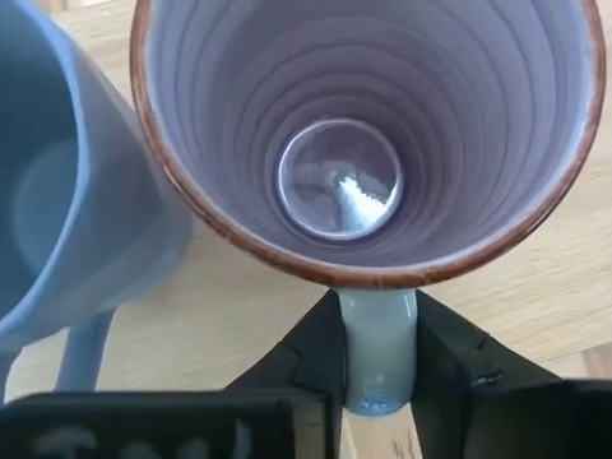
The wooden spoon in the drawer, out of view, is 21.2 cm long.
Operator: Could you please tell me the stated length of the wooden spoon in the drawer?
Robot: 21.2 cm
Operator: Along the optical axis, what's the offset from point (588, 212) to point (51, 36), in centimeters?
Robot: -9.3
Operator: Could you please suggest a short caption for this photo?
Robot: Gripper at a mug's handle
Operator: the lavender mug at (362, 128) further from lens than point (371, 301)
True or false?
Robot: True.
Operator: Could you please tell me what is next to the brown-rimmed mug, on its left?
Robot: A plain blue mug is to its left.
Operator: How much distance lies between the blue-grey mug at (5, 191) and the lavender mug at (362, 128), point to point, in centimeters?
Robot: 13.8
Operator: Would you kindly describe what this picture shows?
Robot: A close view from above shows a black gripper around the handle of a brown-rimmed mug with a ridged lavender inside, with a plain blue mug to its left and a light wooden surface below.
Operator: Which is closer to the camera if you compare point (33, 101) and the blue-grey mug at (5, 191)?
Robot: point (33, 101)
